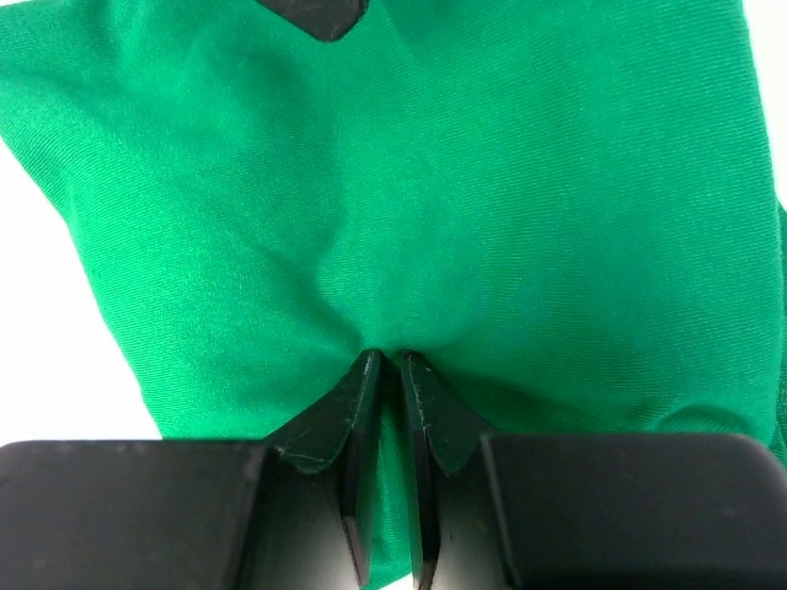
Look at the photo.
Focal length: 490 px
Along the approach axis only, how far from the fingertips to the bright green t-shirt @ (492, 184) in millimetres? A rough figure will do. Format: JSON
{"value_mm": 11}
how far left-right is the bright green t-shirt @ (492, 184) relative to the hand
I need it in millimetres. A rough figure will do. Format: JSON Count right as positive.
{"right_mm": 24}
